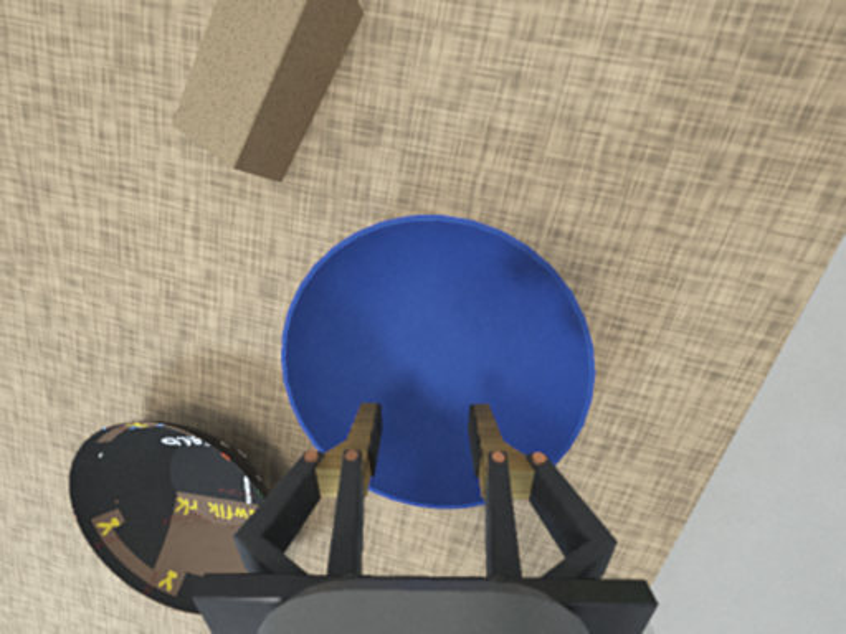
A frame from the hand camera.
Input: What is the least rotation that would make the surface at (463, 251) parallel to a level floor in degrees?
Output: 47°.
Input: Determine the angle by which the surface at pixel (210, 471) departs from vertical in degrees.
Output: 90°.
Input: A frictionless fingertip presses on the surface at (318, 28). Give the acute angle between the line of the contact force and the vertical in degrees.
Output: 90°.
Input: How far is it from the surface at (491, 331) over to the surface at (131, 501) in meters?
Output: 0.35 meters.
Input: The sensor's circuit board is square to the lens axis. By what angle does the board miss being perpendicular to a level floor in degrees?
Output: 74°.
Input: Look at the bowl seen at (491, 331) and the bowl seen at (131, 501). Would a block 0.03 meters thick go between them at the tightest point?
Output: Yes.
